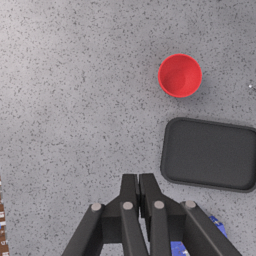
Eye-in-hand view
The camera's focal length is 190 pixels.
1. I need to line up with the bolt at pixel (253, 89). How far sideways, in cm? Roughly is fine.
I'd say 29 cm to the right.
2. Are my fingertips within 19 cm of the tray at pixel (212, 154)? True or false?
False
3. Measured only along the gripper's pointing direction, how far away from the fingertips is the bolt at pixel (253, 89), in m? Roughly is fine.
Something like 0.32 m.
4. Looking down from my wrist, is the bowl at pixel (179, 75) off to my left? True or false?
False
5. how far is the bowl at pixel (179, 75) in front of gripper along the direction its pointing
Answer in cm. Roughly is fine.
About 34 cm.
